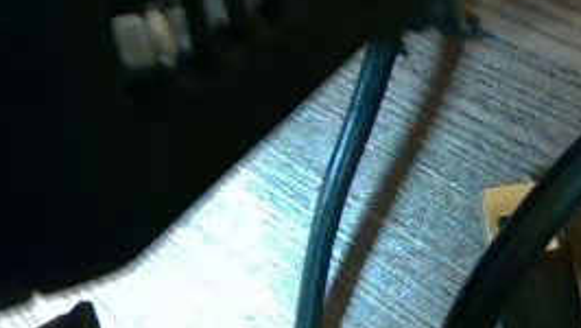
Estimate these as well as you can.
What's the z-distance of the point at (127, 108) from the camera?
6.9 cm
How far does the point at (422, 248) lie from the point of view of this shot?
14.3 cm
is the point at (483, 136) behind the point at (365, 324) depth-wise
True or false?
false
